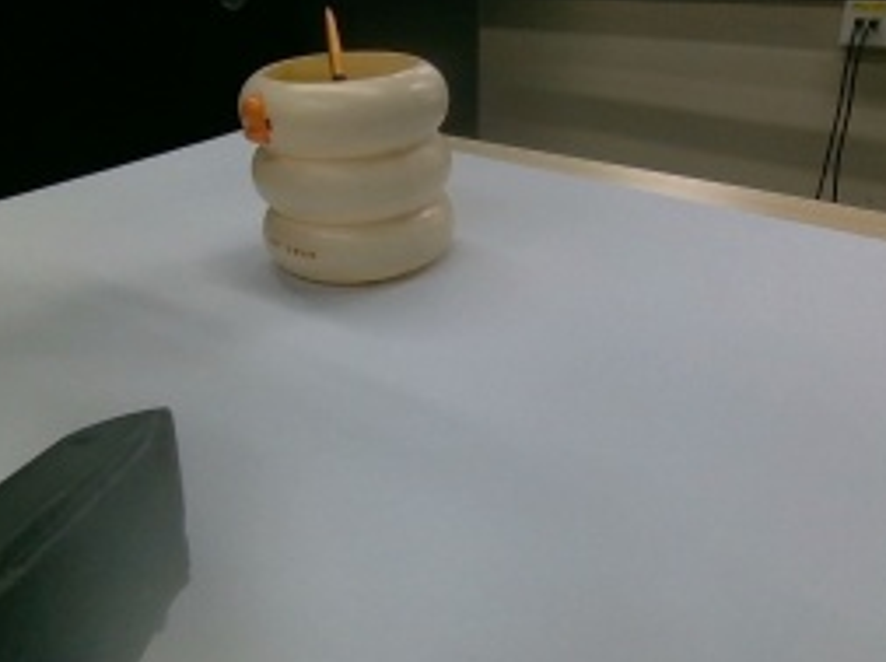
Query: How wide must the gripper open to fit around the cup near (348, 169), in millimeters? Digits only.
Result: 96
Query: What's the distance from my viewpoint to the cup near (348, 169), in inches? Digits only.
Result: 14.0
